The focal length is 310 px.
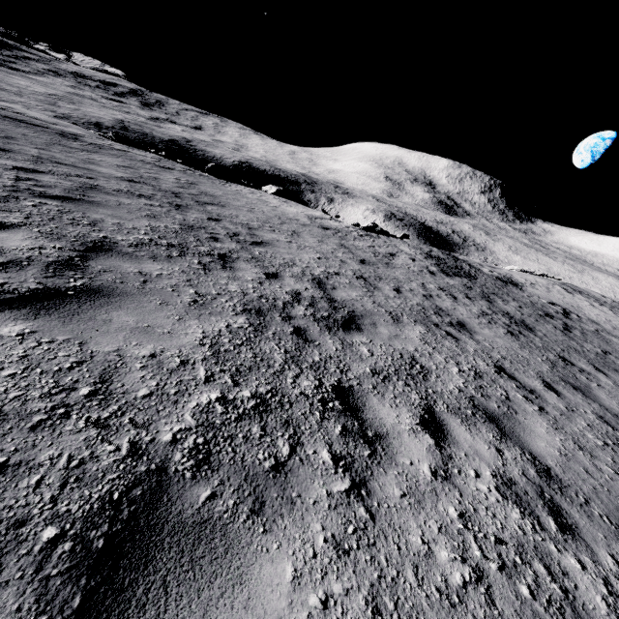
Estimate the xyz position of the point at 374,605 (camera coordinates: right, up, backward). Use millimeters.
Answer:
(344, -1564, -1633)

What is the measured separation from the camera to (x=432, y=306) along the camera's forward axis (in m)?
8.71

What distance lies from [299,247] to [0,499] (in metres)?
8.71

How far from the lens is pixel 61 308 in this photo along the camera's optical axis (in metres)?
2.89

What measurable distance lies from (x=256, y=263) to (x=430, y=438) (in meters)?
4.86

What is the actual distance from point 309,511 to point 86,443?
1.43 meters

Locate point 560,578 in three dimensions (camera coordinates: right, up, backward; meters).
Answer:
(1.77, -1.90, -2.18)

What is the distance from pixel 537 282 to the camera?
74.3 feet

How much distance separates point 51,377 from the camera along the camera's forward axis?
2.17 metres

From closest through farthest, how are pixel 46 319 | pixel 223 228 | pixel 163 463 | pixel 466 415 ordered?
pixel 163 463 < pixel 46 319 < pixel 466 415 < pixel 223 228

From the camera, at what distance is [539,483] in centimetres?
310

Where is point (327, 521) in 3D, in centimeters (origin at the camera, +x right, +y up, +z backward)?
(11, -135, -197)

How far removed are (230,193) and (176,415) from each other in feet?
46.9

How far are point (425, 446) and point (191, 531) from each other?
2.23 meters

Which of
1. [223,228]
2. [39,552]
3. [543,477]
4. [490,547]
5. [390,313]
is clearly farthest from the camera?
[223,228]

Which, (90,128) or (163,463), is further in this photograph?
(90,128)

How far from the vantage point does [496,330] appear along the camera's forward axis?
8.84m

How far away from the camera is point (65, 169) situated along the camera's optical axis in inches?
316

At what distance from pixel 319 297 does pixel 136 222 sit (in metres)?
3.90

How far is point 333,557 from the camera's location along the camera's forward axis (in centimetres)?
178

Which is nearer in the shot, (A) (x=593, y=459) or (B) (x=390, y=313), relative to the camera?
(A) (x=593, y=459)

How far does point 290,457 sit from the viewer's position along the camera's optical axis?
233cm
